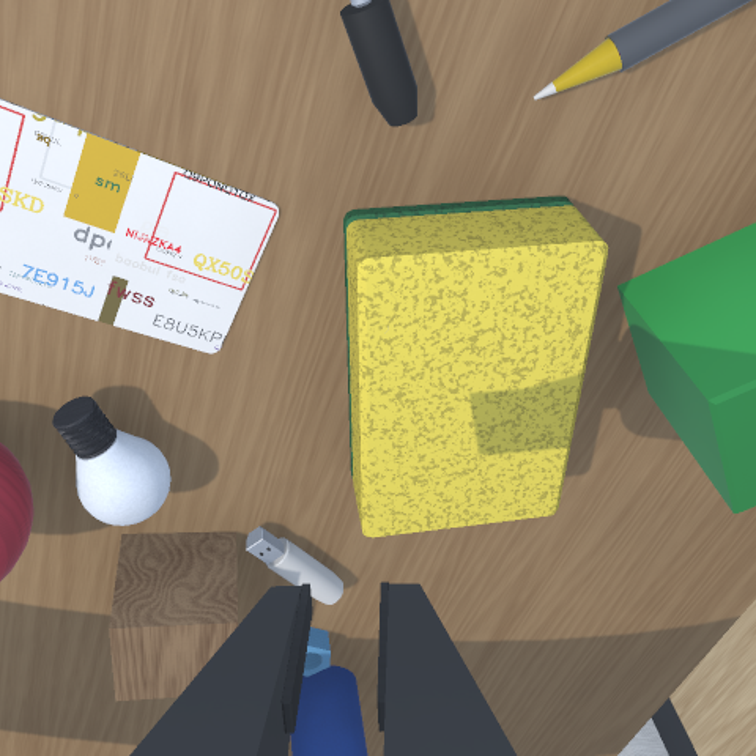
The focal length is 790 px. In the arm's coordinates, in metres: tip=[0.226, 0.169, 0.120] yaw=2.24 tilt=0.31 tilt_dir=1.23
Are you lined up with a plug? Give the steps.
Plug: at (381, 59)
Spot straight below the gripper: (293, 251)
Offset right in the picture ≈ 0.027 m
Offset up in the picture ≈ 0.055 m
Picture right, in the arm's axes = (cos(yaw), sin(yaw)) = (cos(2.24), sin(2.24)) = (-0.620, 0.784)
Picture up, in the arm's axes = (-sin(yaw), cos(yaw)) = (-0.784, -0.620)
Move = offset right × picture right + offset up × picture up = 0.027 × (-0.620, 0.784) + 0.055 × (-0.784, -0.620) = (-0.060, -0.013) m
Target = tip + move = (0.226, 0.169) + (-0.060, -0.013) = (0.166, 0.156) m
Distance to move = √((-0.060)² + (-0.013)²) = 0.061 m
Lined up (within 0.02 m)? 0.061 ≥ 0.02, so no
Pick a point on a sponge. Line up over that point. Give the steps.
Sponge: at (465, 358)
Spot straight below the gripper: (293, 251)
Offset right in the picture ≈ 0.045 m
Offset up in the picture ≈ -0.023 m
Picture right, in the arm's axes = (cos(yaw), sin(yaw)) = (cos(2.24), sin(2.24)) = (-0.620, 0.784)
Picture up, in the arm's axes = (-sin(yaw), cos(yaw)) = (-0.784, -0.620)
Move = offset right × picture right + offset up × picture up = 0.045 × (-0.620, 0.784) + (-0.023) × (-0.784, -0.620) = (-0.010, 0.050) m
Target = tip + move = (0.226, 0.169) + (-0.010, 0.050) = (0.216, 0.219) m
Distance to move = √((-0.010)² + 0.050²) = 0.051 m
Lined up to begin with (within 0.02 m)? 0.051 ≥ 0.02, so no
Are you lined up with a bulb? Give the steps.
Bulb: at (112, 465)
Spot straight below the gripper: (293, 251)
Offset right in the picture ≈ -0.061 m
Offset up in the picture ≈ -0.053 m
Picture right, in the arm's axes = (cos(yaw), sin(yaw)) = (cos(2.24), sin(2.24)) = (-0.620, 0.784)
Picture up, in the arm's axes = (-sin(yaw), cos(yaw)) = (-0.784, -0.620)
Move = offset right × picture right + offset up × picture up = -0.061 × (-0.620, 0.784) + (-0.053) × (-0.784, -0.620) = (0.079, -0.015) m
Target = tip + move = (0.226, 0.169) + (0.079, -0.015) = (0.305, 0.154) m
Distance to move = √(0.079² + (-0.015)²) = 0.080 m
Lined up (within 0.02 m)? 0.080 ≥ 0.02, so no
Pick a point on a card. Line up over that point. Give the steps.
Card: at (85, 222)
Spot straight below the gripper: (293, 251)
Offset right in the picture ≈ -0.055 m
Offset up in the picture ≈ 0.016 m
Picture right, in the arm's axes = (cos(yaw), sin(yaw)) = (cos(2.24), sin(2.24)) = (-0.620, 0.784)
Picture up, in the arm's axes = (-sin(yaw), cos(yaw)) = (-0.784, -0.620)
Move = offset right × picture right + offset up × picture up = -0.055 × (-0.620, 0.784) + 0.016 × (-0.784, -0.620) = (0.022, -0.053) m
Target = tip + move = (0.226, 0.169) + (0.022, -0.053) = (0.248, 0.116) m
Distance to move = √(0.022² + (-0.053)²) = 0.057 m
Lined up to begin with (within 0.02 m)? 0.057 ≥ 0.02, so no
